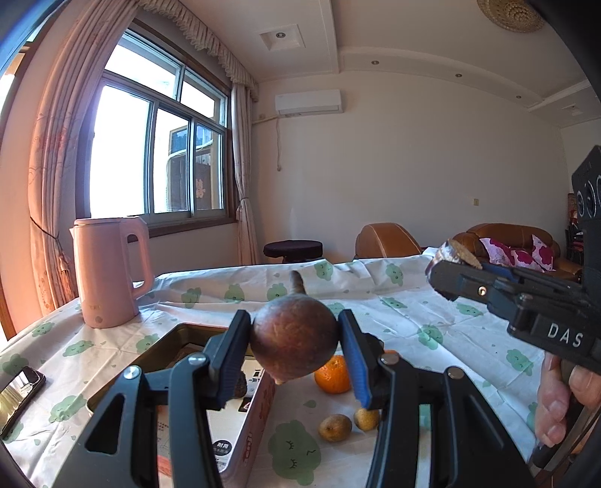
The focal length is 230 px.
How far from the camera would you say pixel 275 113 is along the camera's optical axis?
8.024 feet

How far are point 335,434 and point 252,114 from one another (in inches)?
122.54

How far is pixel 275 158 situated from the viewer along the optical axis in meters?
2.575

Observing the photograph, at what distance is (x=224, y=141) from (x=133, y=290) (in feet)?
7.472

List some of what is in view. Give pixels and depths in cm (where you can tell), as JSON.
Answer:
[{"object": "phone", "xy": [19, 394]}, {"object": "tin", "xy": [169, 345], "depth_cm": 25.9}, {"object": "pink kettle", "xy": [109, 270], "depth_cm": 33.7}, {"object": "round brown fruit", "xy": [293, 349], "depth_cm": 9.4}]

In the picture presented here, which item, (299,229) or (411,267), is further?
(299,229)

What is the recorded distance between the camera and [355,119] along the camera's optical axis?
2.286 m

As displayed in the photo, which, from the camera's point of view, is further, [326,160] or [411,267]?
[326,160]

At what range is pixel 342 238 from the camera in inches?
102.90

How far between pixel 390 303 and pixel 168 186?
1.739 m

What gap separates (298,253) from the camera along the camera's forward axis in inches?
86.08

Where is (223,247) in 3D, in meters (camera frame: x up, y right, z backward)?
(0.089, -0.698, -2.198)

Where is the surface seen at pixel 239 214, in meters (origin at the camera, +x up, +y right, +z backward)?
(0.457, -0.597, -2.424)

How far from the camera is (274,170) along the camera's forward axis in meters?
2.606

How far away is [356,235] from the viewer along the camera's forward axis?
2571mm

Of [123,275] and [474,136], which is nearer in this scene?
[123,275]

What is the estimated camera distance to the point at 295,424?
175mm

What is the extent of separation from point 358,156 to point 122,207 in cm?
235.6
